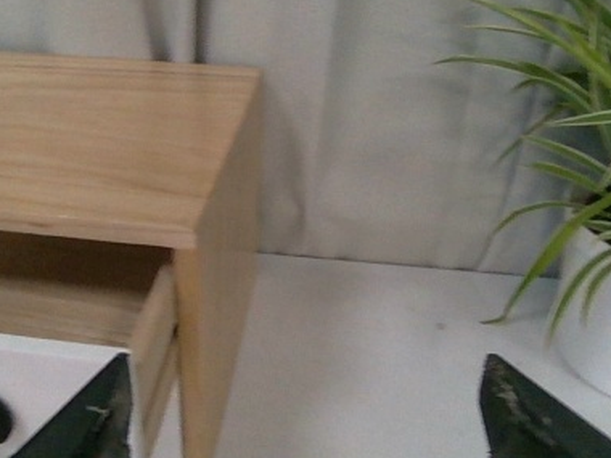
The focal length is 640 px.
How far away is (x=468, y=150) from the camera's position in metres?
0.59

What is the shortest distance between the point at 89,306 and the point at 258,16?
0.28m

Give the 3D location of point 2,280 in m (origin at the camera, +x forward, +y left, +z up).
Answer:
(0.392, 0.194, -0.033)

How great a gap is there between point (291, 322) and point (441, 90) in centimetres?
24.0

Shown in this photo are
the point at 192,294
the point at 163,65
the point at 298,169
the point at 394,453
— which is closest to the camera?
the point at 192,294

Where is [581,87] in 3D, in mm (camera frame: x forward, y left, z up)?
(506, -208, 108)

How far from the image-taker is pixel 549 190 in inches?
23.25

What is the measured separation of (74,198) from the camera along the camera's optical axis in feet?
1.06

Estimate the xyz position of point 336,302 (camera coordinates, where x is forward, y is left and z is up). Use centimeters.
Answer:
(60.5, -2.8, -6.9)

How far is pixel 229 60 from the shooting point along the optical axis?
544 mm

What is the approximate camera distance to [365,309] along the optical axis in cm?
60.1

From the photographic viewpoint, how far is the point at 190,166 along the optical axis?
1.197ft

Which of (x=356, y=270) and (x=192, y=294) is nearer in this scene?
(x=192, y=294)

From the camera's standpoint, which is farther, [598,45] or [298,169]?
[298,169]

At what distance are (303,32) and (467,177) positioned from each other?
20.2 centimetres

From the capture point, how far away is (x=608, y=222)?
1.624ft

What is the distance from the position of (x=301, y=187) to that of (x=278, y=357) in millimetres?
167

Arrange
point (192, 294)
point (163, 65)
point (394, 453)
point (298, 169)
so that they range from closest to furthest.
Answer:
point (192, 294) → point (394, 453) → point (163, 65) → point (298, 169)

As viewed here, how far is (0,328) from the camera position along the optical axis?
35.4 cm

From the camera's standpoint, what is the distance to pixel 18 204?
31.2cm

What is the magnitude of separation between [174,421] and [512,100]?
382mm

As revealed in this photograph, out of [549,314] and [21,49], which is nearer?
[21,49]

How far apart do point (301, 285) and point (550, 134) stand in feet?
0.84
